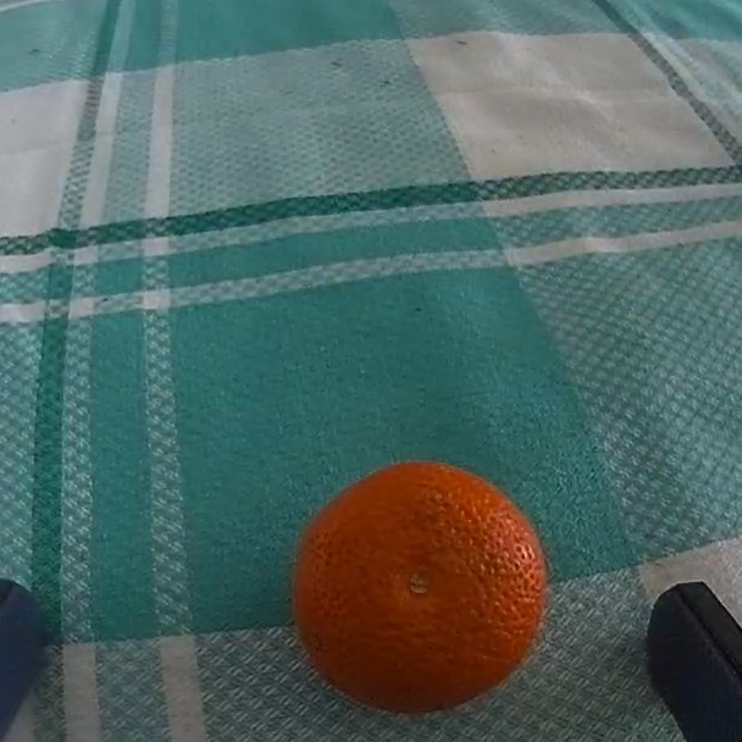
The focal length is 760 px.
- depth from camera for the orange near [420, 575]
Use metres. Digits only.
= 0.090
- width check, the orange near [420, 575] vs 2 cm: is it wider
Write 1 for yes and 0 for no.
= 1
